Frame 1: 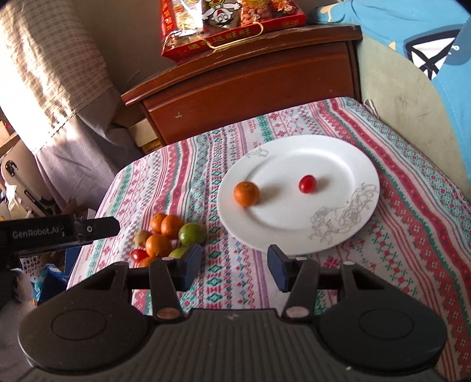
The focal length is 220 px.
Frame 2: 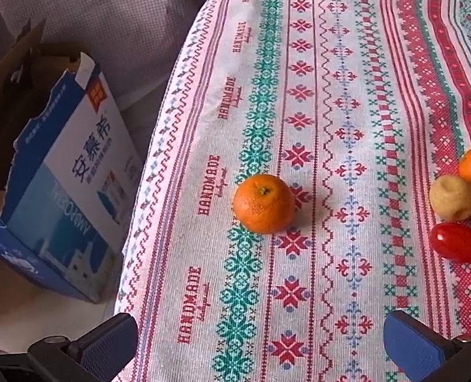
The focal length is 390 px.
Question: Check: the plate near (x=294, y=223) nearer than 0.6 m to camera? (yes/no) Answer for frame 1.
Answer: Yes.

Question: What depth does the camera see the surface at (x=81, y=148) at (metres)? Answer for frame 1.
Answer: Maybe 0.511 m.

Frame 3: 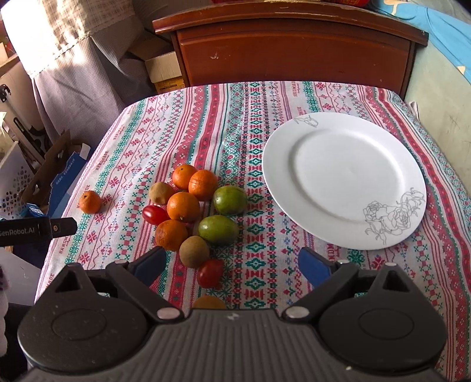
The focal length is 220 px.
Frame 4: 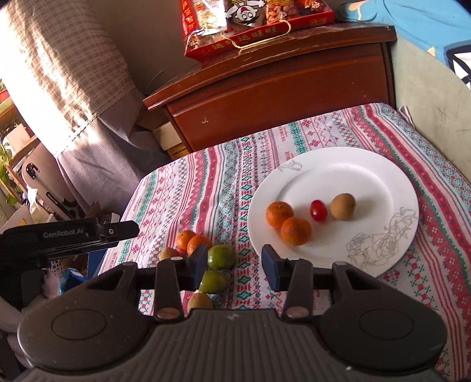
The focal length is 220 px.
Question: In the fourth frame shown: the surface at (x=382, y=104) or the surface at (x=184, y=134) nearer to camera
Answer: The surface at (x=382, y=104) is in front.

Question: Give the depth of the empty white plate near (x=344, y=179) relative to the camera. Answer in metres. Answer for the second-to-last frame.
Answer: Depth: 0.219 m.

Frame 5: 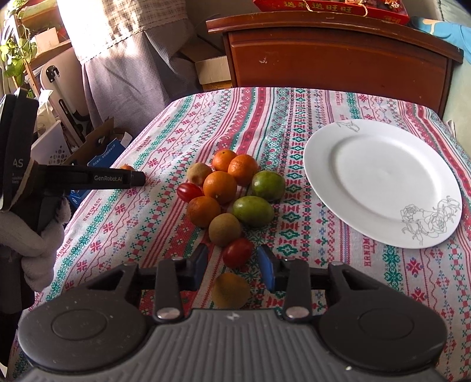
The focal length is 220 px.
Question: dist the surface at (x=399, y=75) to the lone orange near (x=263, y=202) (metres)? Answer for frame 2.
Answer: Best guess: 0.162 m.

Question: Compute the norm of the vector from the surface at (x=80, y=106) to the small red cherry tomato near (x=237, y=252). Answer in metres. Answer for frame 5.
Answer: I get 0.787 m.

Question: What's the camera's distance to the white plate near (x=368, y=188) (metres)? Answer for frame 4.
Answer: Estimated at 0.228 m.

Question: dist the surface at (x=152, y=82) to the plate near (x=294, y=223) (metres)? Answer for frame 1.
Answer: My estimate is 0.355 m.

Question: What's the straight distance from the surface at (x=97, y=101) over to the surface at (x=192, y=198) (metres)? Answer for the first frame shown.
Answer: Best guess: 0.489 m.

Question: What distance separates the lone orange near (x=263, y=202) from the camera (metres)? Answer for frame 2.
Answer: Roughly 0.191 m.

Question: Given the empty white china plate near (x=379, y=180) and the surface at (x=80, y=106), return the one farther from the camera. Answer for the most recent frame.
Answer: Farther: the surface at (x=80, y=106)

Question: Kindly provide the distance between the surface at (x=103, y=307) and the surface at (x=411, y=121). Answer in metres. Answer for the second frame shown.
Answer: approx 0.477 m

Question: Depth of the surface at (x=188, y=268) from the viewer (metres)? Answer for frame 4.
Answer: Roughly 0.097 m from the viewpoint.

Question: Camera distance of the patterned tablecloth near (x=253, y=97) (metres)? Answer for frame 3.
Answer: Roughly 0.340 m.

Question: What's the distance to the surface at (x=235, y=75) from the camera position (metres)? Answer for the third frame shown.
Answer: 0.357 m from the camera.

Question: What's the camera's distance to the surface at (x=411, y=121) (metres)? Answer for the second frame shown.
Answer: Depth: 0.233 m.

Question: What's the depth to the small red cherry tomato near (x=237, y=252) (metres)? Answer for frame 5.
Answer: Depth: 0.163 m.

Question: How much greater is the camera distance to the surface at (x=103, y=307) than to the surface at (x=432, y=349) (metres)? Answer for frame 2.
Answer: Close to 0.441 m.

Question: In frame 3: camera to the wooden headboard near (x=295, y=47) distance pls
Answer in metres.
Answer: Maybe 0.294 m.

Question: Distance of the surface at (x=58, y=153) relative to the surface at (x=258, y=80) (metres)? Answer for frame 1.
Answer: Best guess: 0.586 m.

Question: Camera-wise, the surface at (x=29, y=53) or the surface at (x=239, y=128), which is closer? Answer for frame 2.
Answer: That's the surface at (x=239, y=128).

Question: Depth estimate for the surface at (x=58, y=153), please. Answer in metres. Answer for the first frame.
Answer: 0.491 m or so.

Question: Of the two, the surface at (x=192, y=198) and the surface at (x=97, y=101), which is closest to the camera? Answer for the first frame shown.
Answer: It's the surface at (x=192, y=198).

